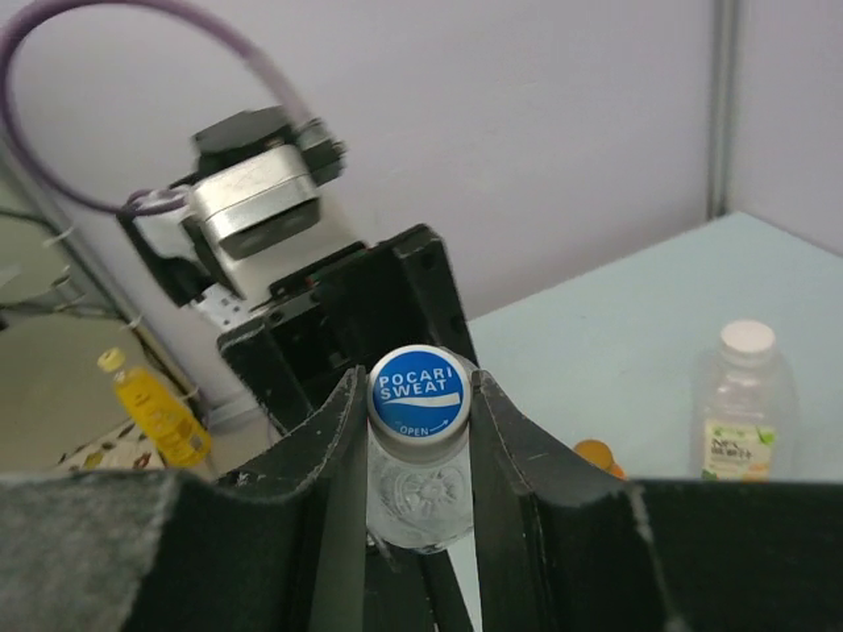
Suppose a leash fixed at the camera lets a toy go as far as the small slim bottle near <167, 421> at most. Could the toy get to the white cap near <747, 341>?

yes

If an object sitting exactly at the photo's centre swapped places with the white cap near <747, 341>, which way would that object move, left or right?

right

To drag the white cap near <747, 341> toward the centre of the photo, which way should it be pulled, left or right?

left

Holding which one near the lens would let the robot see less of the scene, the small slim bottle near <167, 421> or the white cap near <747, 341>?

the small slim bottle

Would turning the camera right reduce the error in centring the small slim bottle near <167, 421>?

no

